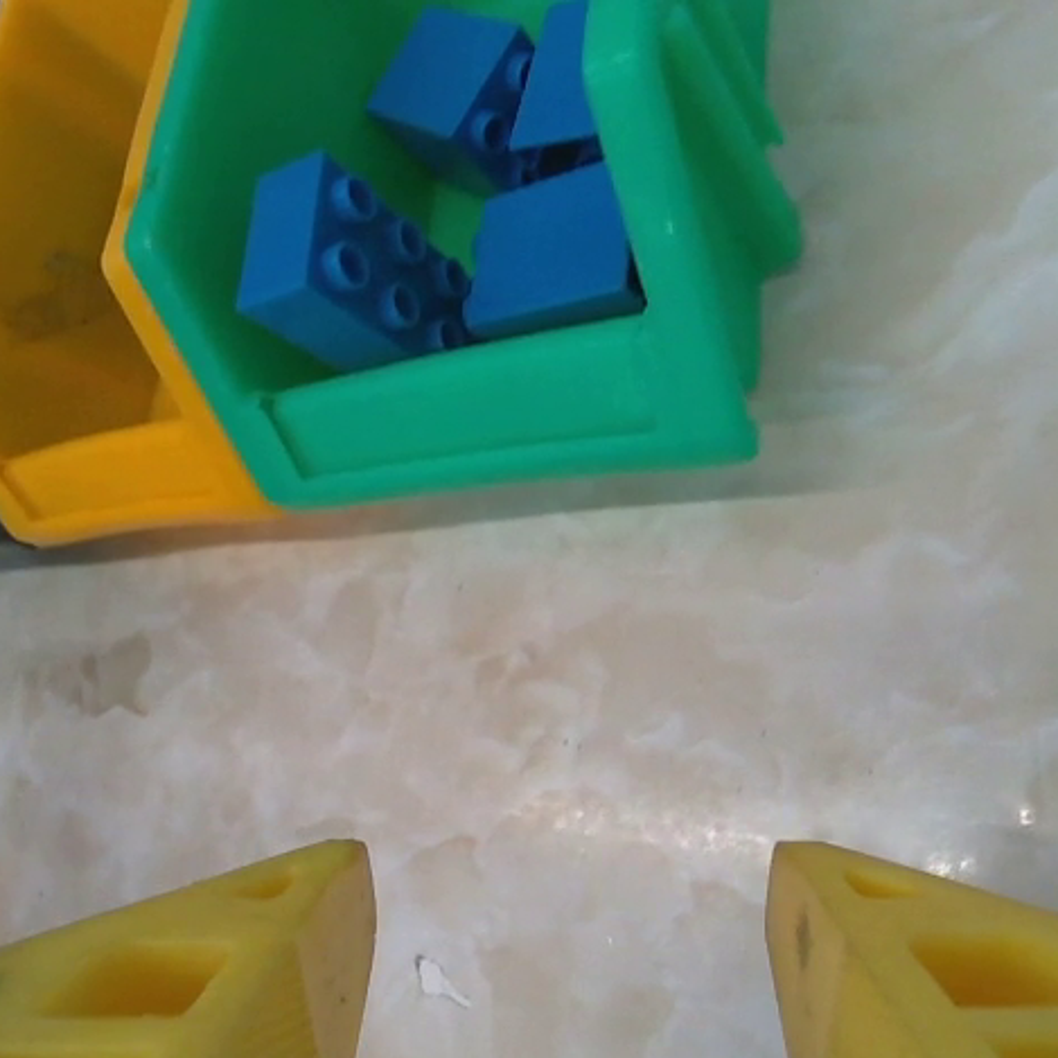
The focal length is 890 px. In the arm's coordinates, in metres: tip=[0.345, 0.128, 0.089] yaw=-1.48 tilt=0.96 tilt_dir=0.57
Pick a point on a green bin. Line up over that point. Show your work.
Green bin: at (501, 416)
Going straight down, the gripper lands at: (816, 885)
Offset right in the image ≈ -0.038 m
Offset up in the image ≈ 0.085 m
Image right, in the arm's axes = (cos(yaw), sin(yaw)) = (cos(-1.48), sin(-1.48)) = (0.091, -0.996)
Image up, in the arm's axes = (-sin(yaw), cos(yaw)) = (0.996, 0.091)
Move = offset right × image right + offset up × image up = -0.038 × (0.091, -0.996) + 0.085 × (0.996, 0.091) = (0.081, 0.046) m
Goal = tip + move = (0.345, 0.128) + (0.081, 0.046) = (0.426, 0.174) m
Length of the move = √(0.081² + 0.046²) = 0.093 m
Lined up to begin with (within 0.02 m)? 0.093 ≥ 0.02, so no
